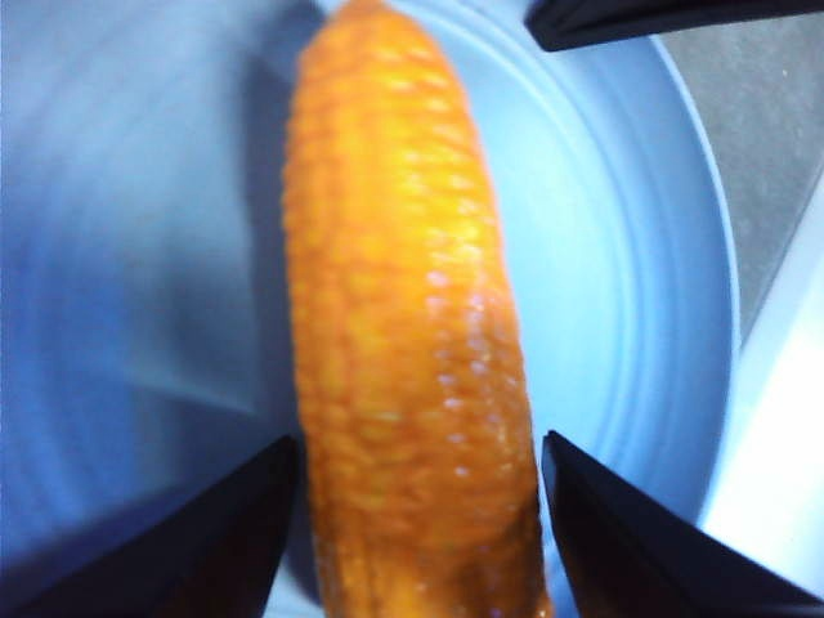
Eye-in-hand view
What translation, sideways and vertical only, points the jaws at the corn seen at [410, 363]?
0.3 cm left; 2.8 cm up

How far away does the corn sit from the point where this was shot?
9.9 cm

